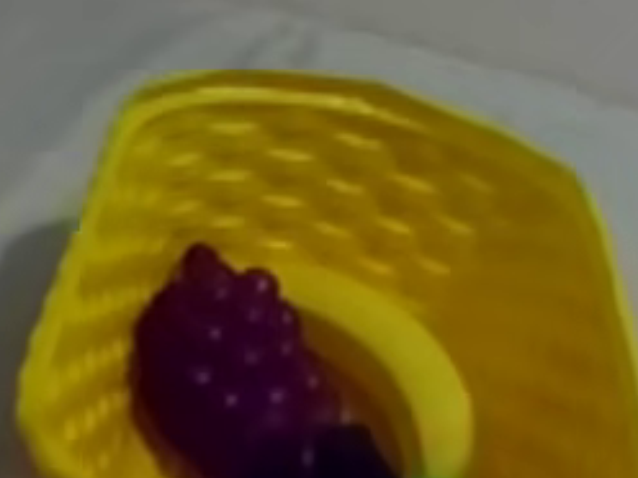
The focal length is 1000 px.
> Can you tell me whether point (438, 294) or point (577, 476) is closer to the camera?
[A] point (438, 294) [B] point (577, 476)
[B] point (577, 476)
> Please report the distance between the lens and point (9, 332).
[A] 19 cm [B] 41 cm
[B] 41 cm
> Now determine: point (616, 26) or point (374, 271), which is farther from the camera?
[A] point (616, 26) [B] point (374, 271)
[A] point (616, 26)
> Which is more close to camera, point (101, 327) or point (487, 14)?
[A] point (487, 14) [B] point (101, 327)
[B] point (101, 327)
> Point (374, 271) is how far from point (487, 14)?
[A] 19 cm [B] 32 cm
[B] 32 cm
